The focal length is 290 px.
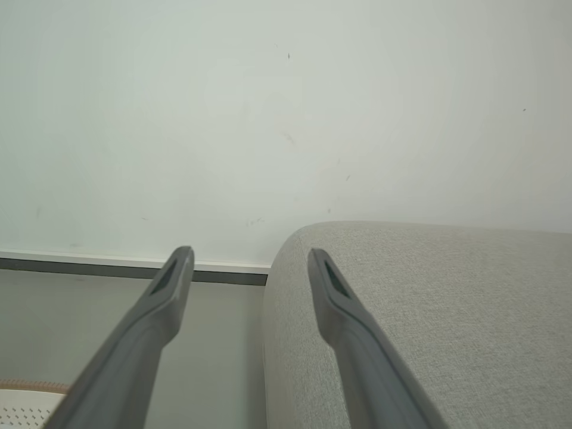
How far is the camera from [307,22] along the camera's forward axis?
1.959ft

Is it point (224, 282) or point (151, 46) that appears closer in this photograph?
point (151, 46)

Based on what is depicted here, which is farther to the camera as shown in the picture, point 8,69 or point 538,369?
point 8,69

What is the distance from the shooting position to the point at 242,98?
0.639 meters

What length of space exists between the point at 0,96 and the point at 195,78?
438 mm

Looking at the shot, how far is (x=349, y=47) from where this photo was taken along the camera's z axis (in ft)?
2.041

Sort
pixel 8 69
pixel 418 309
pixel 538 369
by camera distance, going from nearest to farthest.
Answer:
pixel 538 369
pixel 418 309
pixel 8 69

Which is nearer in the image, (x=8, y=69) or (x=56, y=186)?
(x=8, y=69)

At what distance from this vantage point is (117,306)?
2.271 ft

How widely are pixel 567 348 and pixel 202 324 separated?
2.103 ft

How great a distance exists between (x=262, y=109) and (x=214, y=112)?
0.106 metres

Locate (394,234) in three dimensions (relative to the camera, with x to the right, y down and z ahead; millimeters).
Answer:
(161, 31, 456)

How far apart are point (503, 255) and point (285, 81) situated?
499mm

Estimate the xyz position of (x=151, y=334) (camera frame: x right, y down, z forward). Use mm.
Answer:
(-35, 31, 70)

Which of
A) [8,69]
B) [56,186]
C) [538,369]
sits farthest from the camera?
[56,186]

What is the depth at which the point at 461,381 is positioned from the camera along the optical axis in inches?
9.27

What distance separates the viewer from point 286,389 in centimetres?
30.6

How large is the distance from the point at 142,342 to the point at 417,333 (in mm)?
281

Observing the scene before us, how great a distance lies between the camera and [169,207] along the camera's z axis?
72.3 cm

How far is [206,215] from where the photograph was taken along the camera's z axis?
74.4 cm

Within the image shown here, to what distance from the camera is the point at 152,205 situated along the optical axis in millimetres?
717

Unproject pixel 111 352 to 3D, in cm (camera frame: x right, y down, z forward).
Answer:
(-3.9, 3.1, 5.9)

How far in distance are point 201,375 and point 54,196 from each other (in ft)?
1.889
